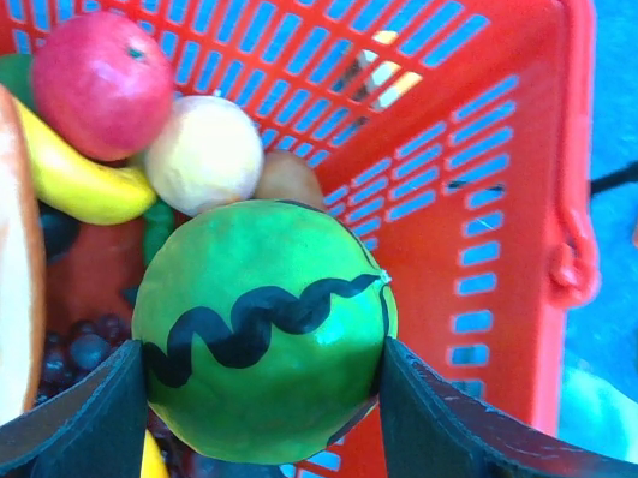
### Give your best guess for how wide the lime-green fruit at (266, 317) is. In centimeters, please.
Looks like 6.6 cm.

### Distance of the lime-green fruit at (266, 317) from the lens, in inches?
Around 4.8 in.

